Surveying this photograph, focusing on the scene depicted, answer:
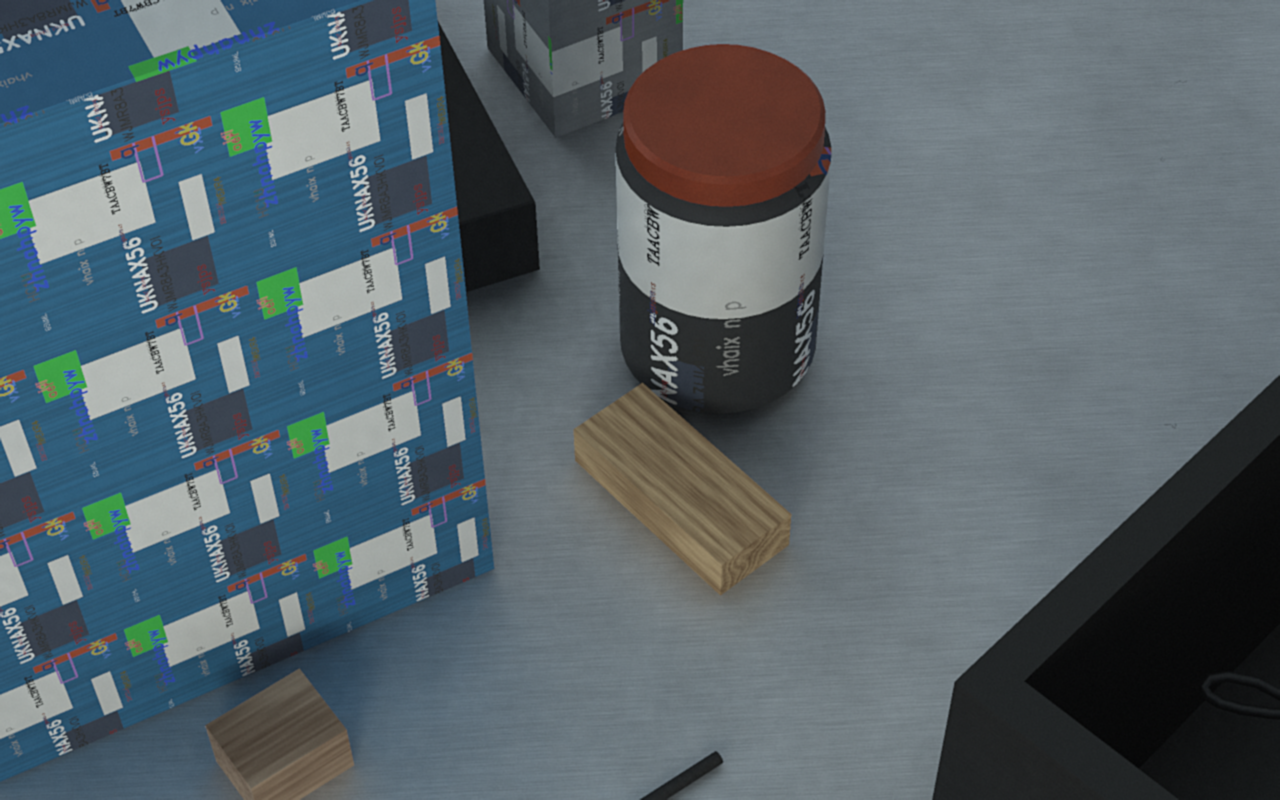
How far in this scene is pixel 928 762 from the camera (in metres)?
0.773

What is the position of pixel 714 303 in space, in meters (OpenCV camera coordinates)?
(0.027, -0.036, 0.815)

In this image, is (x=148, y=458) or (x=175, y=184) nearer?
(x=175, y=184)

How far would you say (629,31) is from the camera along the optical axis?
947mm

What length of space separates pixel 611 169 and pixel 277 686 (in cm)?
29.9

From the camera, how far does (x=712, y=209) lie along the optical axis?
783 millimetres

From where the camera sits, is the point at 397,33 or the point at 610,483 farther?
the point at 610,483

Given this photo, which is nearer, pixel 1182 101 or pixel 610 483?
pixel 610 483

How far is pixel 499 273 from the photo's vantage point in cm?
91.3

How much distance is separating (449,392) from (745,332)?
5.49 inches

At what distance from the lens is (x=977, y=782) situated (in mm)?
618

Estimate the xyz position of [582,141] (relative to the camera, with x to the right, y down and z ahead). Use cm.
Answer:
(-2.5, -11.3, 97.0)

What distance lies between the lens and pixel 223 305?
0.657 metres

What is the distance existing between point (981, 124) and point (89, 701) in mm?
460

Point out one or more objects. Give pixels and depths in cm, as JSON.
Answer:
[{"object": "block", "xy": [281, 742], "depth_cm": 75.2}]

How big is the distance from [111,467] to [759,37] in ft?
1.432

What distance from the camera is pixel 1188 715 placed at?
2.552 ft

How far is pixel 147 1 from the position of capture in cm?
60.1
